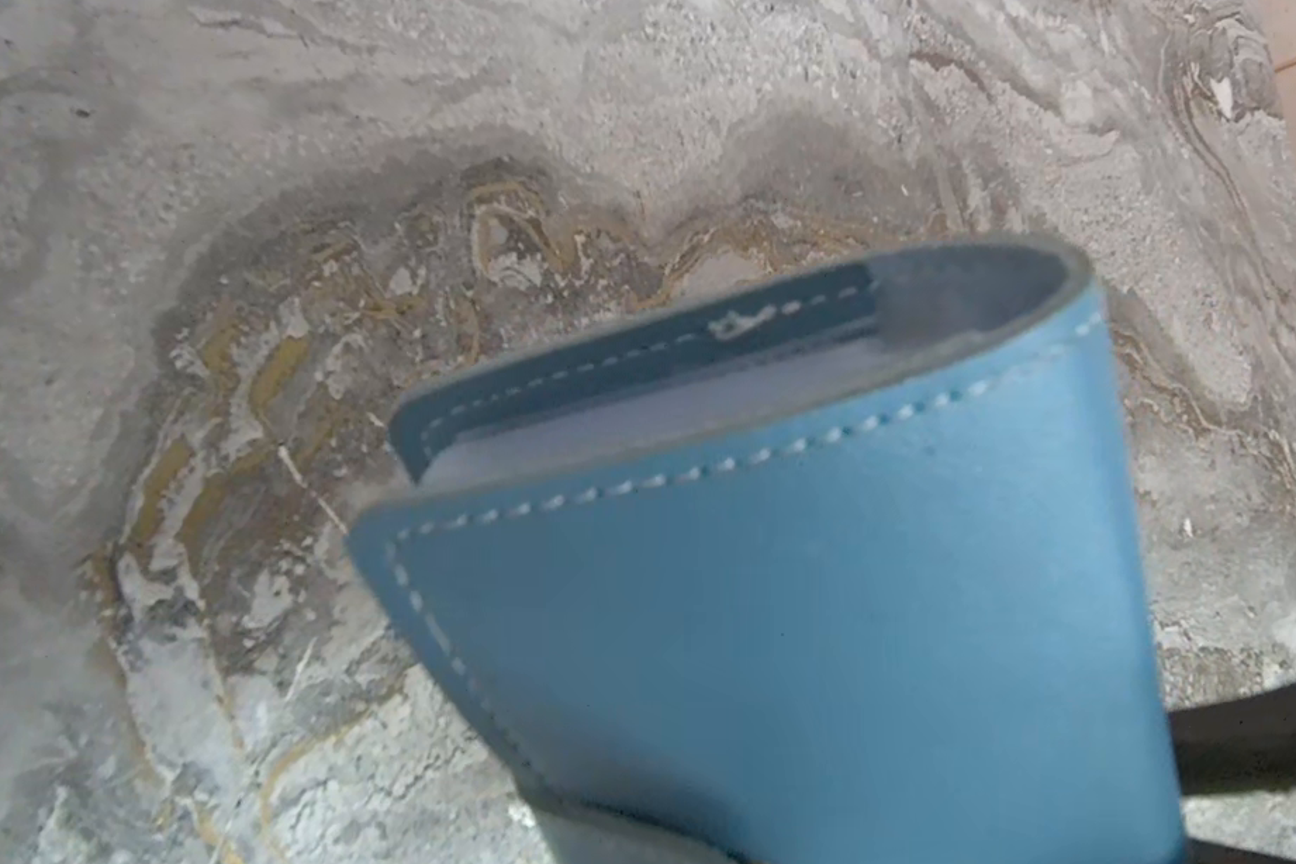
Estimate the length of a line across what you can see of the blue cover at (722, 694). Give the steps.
Actual span: about 6.9 cm
Opposite edges: (477, 731), (1149, 631)
Apparent span = sqrt((1149 - 477)^2 + (731 - 631)^2) = 679 px
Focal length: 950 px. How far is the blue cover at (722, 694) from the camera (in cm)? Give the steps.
Depth = focal length * actual span / apparent span = 950 * 6.9 / 679 = 9.7 cm
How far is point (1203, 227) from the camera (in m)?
0.39
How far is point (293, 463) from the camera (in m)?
0.16
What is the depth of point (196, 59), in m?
0.16
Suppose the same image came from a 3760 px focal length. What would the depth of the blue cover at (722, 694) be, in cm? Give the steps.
Depth = focal length * actual span / apparent span = 3760 * 6.9 / 679 = 38.2 cm
